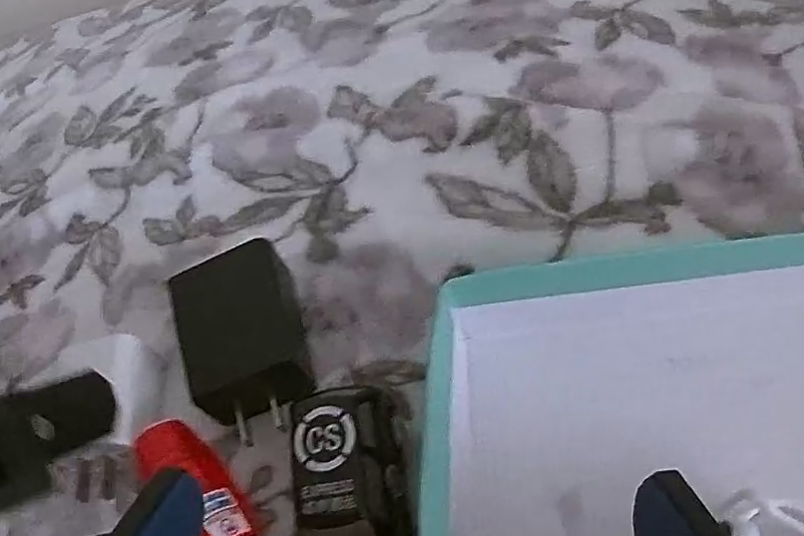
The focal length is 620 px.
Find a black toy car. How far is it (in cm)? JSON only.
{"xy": [349, 475], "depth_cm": 15.5}
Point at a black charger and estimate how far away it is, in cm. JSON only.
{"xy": [238, 322], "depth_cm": 19.2}
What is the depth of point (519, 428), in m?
0.176
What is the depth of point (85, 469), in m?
0.202
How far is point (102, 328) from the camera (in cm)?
24.1
